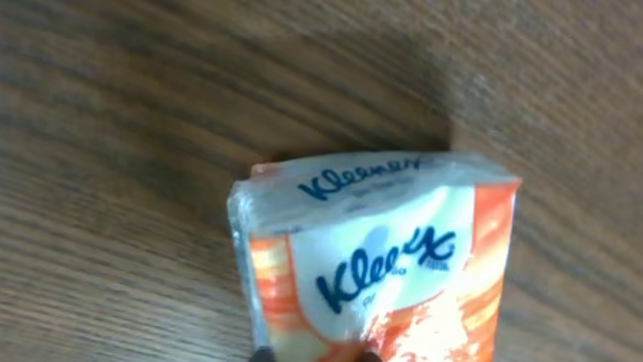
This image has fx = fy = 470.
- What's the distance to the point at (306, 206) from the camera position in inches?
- 3.1 inches
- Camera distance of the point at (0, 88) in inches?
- 3.0 inches
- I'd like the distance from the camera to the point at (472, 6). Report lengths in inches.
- 3.9 inches
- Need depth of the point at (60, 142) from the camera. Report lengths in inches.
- 3.2 inches
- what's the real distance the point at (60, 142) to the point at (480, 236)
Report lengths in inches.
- 3.1 inches
